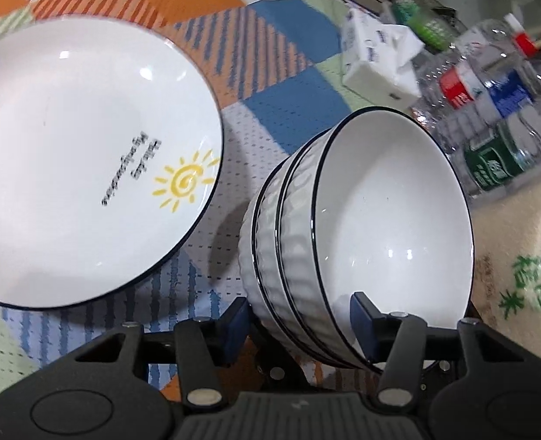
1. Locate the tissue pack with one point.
x=376, y=66
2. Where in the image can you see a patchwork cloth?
x=285, y=66
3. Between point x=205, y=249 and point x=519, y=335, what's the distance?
27.5 centimeters
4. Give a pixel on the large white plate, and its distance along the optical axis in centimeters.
x=67, y=162, 16.8 centimeters
